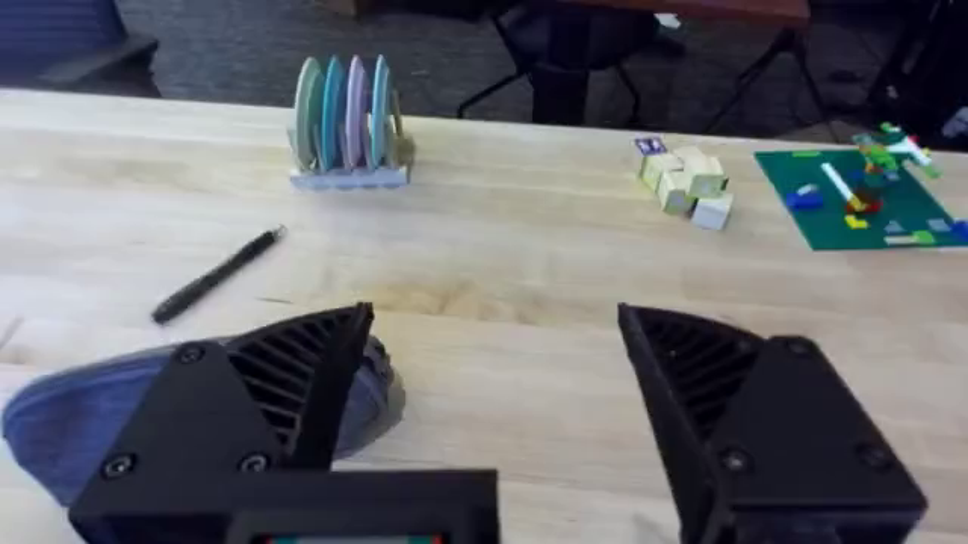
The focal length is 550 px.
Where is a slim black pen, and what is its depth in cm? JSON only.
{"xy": [192, 292], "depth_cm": 49.5}
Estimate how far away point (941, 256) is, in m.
0.536
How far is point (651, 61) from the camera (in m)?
2.616
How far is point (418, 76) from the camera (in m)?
2.578
